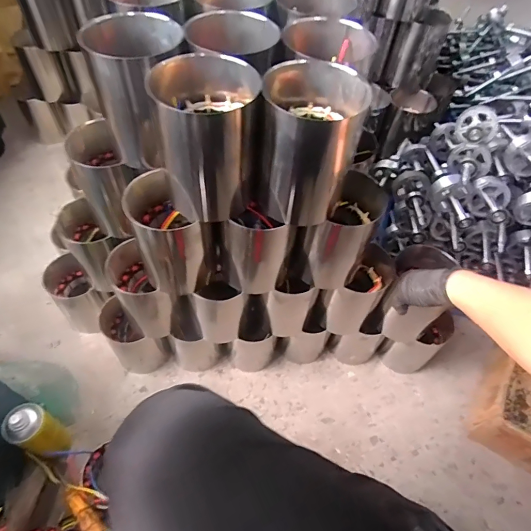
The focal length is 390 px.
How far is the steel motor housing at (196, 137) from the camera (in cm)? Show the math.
Edges: (203, 52), (203, 222)
True size ≈ 21.9 cm
Size in the image = 222 − 52 = 170 px
Distance from the camera = focal length × true size ÷ size in the image = 390 × 21.9 ÷ 170 = 50.2 cm
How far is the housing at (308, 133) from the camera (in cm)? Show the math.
Edges: (319, 60), (311, 226)
True size ≈ 21.7 cm
Size in the image = √((319 − 311)² + (226 − 60)²) = 166 px
Distance from the camera = focal length × true size ÷ size in the image = 390 × 21.7 ÷ 166 = 51.0 cm
